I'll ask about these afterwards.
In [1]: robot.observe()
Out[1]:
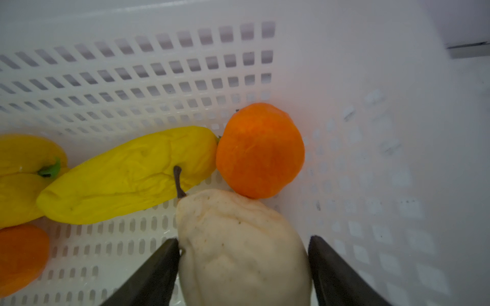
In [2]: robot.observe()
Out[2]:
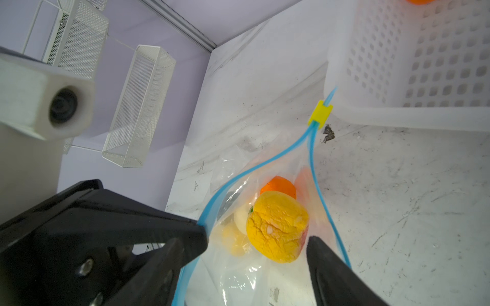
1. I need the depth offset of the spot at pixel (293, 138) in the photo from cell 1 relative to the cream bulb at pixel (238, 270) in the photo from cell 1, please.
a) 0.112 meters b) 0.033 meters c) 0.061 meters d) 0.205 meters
b
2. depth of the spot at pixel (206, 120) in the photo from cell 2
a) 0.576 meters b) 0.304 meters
a
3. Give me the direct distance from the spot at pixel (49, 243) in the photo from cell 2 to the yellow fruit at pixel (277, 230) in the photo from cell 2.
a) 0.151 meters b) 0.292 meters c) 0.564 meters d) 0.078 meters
a
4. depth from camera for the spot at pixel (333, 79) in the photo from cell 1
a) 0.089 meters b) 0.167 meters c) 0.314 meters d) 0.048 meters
a
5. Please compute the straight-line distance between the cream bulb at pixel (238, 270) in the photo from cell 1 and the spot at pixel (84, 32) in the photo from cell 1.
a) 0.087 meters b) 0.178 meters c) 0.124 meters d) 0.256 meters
c
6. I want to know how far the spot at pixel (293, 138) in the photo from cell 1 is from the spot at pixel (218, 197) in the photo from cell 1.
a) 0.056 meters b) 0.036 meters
a
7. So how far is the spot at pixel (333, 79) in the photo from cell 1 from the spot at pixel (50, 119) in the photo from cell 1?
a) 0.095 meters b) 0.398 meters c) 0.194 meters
c
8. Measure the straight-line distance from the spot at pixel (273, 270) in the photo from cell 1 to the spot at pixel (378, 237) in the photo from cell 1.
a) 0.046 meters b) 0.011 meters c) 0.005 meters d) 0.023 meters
a
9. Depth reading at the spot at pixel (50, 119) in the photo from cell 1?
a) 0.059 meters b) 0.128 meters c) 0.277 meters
b
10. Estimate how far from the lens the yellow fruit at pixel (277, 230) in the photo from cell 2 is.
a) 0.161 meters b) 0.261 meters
a
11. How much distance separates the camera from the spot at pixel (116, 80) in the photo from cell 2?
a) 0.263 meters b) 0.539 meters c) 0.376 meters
b
